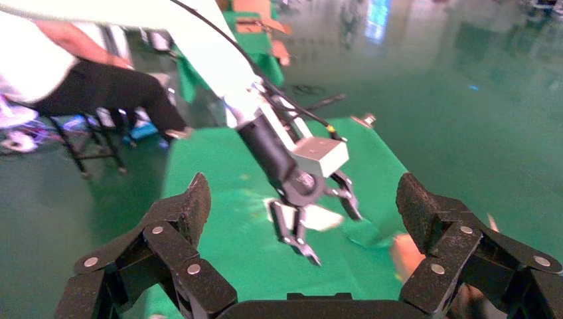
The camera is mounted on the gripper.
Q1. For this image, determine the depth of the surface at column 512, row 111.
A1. 2.18 m.

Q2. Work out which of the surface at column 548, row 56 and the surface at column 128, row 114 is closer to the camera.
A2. The surface at column 128, row 114.

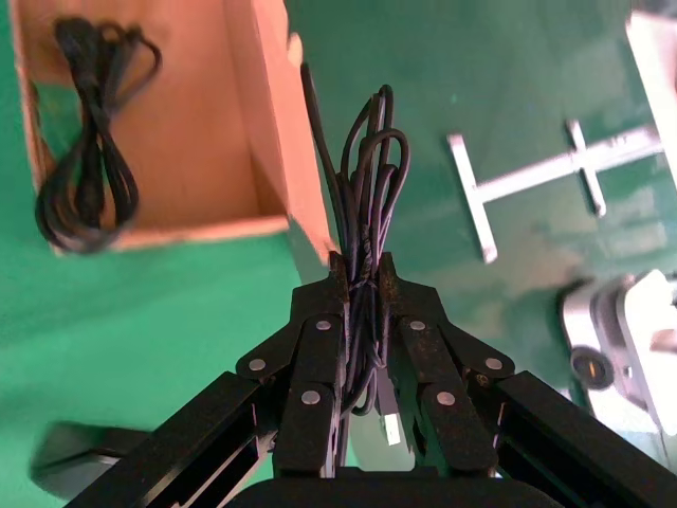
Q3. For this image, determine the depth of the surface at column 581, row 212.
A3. 1.82 m.

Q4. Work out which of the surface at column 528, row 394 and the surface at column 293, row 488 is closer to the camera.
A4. The surface at column 293, row 488.

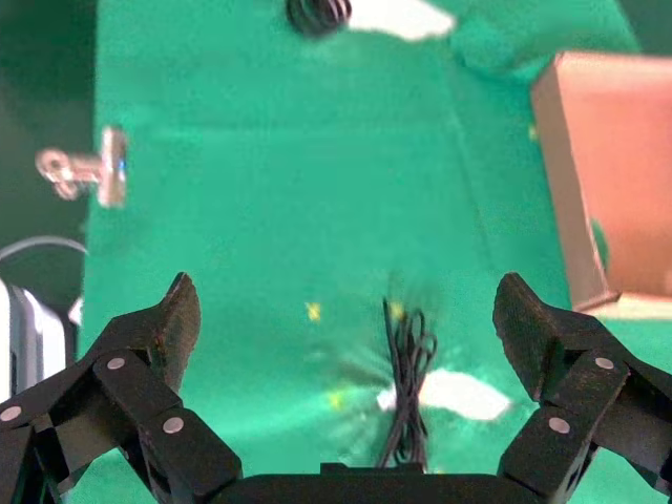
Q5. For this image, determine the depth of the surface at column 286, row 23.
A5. 0.47 m.

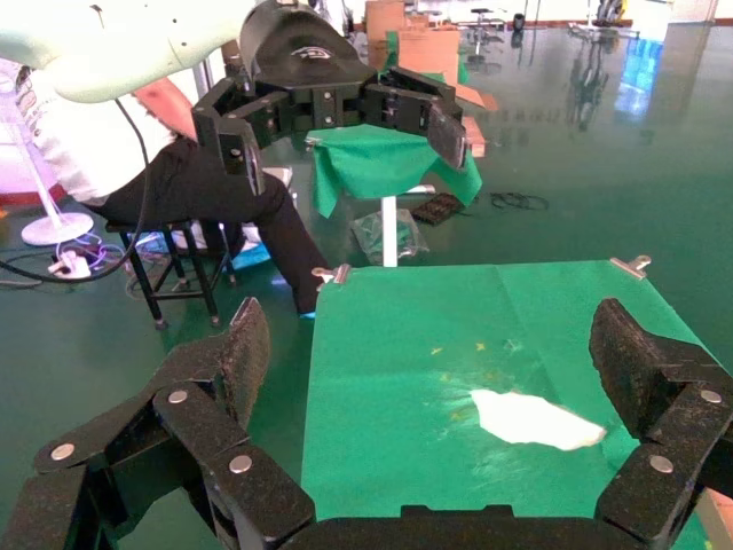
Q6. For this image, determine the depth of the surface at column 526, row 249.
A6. 2.08 m.

